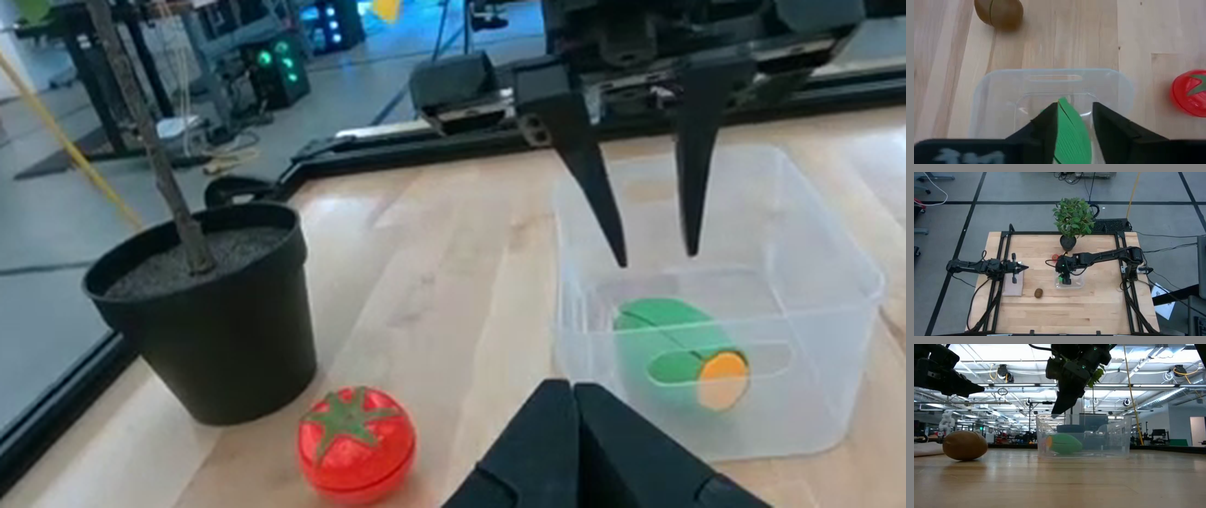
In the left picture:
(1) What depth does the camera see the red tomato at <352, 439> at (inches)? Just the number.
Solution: 12.5
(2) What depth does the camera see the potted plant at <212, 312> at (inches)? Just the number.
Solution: 14.2
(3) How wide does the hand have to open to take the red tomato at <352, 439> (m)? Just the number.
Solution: 0.054
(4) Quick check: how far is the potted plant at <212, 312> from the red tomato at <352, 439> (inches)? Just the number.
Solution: 4.2
